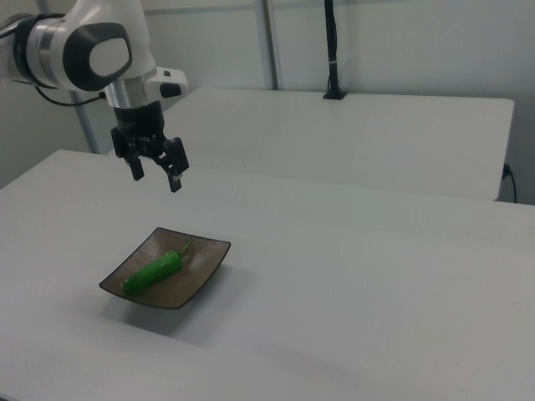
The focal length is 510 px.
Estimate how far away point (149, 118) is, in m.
0.82
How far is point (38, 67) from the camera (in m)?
0.69
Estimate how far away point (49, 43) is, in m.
0.67
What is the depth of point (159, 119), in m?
0.84
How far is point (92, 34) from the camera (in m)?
0.67
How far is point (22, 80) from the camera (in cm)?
73.0
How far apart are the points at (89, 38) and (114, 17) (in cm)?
6.3
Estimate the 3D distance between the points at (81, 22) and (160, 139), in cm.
23.2
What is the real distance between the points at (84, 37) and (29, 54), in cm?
8.7
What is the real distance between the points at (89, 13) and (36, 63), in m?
0.10
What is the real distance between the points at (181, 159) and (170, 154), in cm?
2.7
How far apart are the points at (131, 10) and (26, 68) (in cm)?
16.7
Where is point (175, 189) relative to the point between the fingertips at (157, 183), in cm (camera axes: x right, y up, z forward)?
3.8, -1.1, -3.2
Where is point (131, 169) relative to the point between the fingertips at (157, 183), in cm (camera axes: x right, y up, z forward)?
-4.7, 2.6, 0.0
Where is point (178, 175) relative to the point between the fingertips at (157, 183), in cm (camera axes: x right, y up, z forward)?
4.6, 1.2, -4.2
